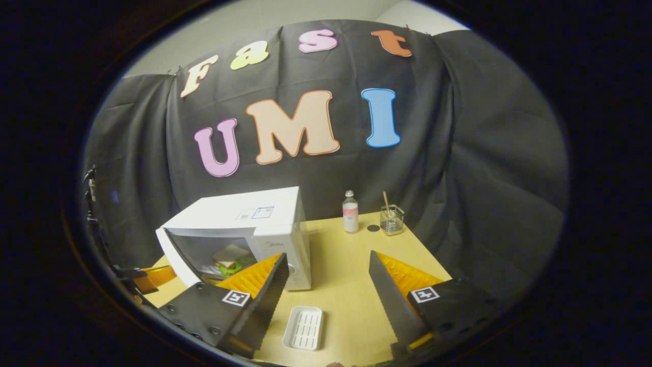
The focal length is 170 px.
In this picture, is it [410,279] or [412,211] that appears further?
[412,211]

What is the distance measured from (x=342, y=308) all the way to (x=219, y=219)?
39.8 centimetres

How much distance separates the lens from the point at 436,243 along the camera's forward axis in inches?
31.56

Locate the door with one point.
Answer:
(173, 258)

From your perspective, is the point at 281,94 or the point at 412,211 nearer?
the point at 281,94

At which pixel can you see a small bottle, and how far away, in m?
(350,212), 0.614 m

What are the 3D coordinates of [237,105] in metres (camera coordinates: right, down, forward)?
(-0.404, -0.424, 0.564)

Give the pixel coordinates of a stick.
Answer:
[386,201]

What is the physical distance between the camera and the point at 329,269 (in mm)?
454

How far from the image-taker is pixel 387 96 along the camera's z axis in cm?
56.7

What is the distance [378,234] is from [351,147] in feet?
1.376

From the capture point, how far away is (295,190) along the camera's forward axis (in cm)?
50.8

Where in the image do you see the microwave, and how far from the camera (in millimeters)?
(265,219), 334 millimeters

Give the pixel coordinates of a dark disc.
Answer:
[373,228]

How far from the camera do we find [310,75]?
1.744 ft

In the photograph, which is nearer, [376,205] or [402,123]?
[402,123]

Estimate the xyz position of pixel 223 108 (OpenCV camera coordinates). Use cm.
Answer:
(-48.2, -42.4, 56.2)

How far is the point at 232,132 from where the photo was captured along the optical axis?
0.607 m

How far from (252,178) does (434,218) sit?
986 mm

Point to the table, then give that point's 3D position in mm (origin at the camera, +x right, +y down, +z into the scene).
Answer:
[347, 285], at (57, 310, 379)

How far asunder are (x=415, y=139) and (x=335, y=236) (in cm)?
60.0

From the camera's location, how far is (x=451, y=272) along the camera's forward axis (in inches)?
26.69

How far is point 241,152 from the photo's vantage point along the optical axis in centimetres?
64.2
